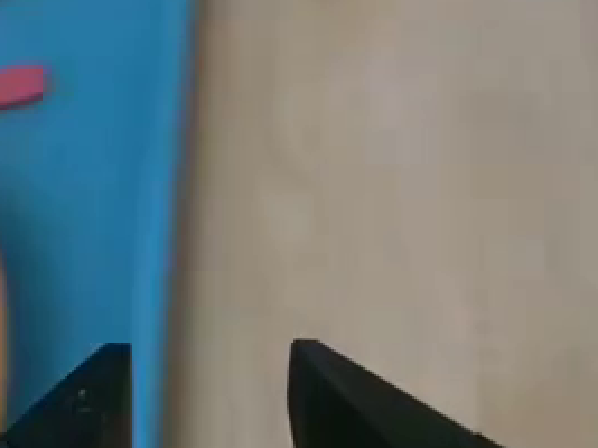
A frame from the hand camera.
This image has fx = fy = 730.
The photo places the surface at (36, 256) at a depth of 28.2 centimeters.
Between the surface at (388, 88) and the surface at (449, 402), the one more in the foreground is the surface at (449, 402).
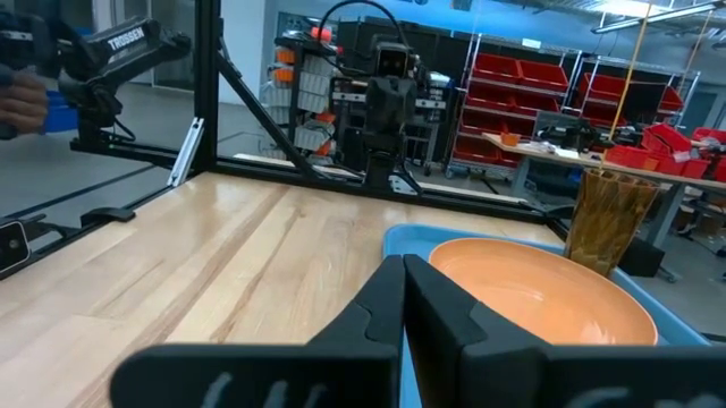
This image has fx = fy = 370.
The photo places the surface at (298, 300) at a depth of 38.4 centimeters.
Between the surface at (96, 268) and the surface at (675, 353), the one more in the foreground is the surface at (675, 353).
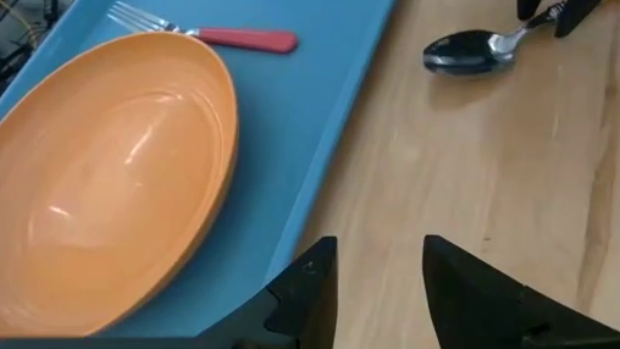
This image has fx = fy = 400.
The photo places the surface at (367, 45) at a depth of 26.9 centimeters.
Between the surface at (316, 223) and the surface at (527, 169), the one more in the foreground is the surface at (527, 169).
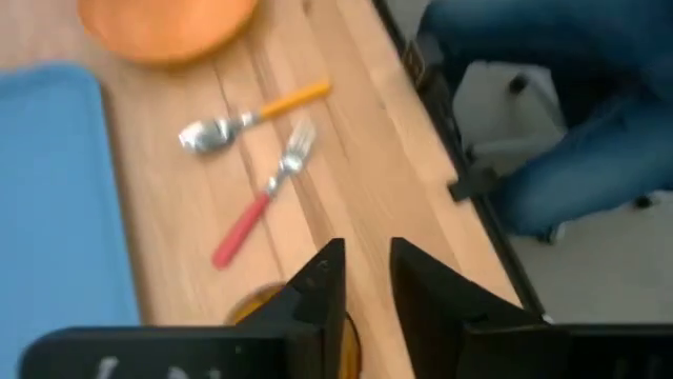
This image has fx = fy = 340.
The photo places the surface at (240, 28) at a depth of 45.6 centimeters.
